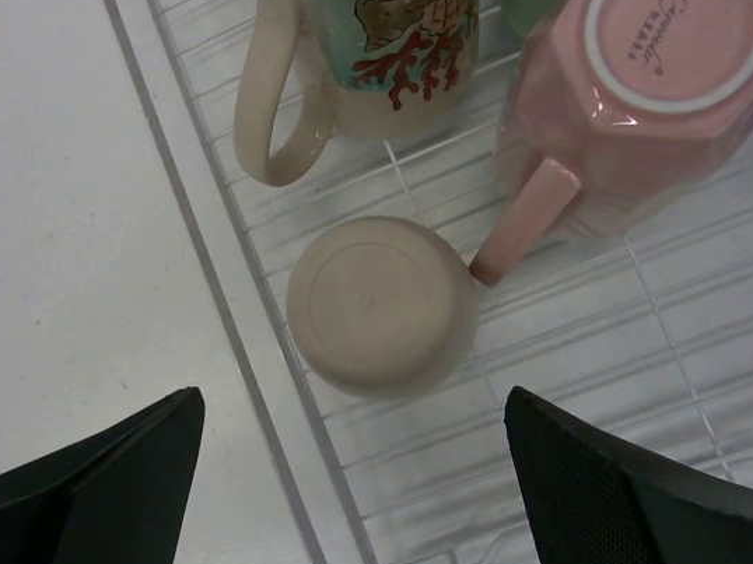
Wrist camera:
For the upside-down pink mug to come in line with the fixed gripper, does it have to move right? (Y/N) N
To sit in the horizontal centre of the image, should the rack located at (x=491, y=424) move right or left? left
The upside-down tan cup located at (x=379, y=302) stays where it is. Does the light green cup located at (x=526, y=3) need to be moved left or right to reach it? left
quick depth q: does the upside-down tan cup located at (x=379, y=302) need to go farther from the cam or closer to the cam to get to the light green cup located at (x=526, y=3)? farther
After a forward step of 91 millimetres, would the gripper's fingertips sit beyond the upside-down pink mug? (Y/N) Y
